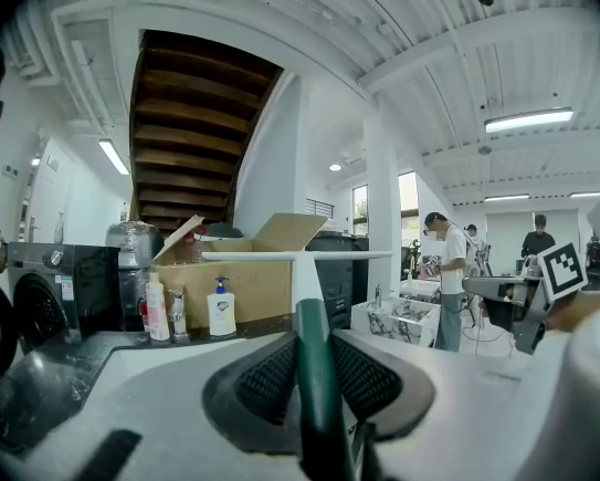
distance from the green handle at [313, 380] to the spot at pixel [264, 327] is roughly 23.3 inches
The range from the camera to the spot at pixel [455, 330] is 44.7 inches.
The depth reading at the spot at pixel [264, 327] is 23.3 inches.
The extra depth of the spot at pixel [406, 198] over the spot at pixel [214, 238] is 140.6 inches.
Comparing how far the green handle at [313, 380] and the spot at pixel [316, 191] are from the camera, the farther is the spot at pixel [316, 191].
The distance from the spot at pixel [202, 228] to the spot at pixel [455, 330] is 91.4 inches.
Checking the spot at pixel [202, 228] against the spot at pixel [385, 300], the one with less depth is the spot at pixel [202, 228].
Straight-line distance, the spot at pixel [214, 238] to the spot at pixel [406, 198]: 225.7 inches.
